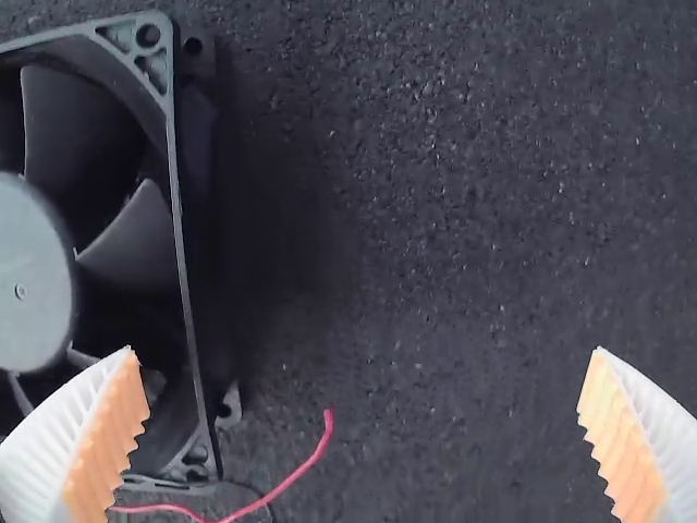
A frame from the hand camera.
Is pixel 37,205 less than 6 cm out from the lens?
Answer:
No
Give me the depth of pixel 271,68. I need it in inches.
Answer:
4.8 in
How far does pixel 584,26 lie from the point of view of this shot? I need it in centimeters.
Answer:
11.8 cm
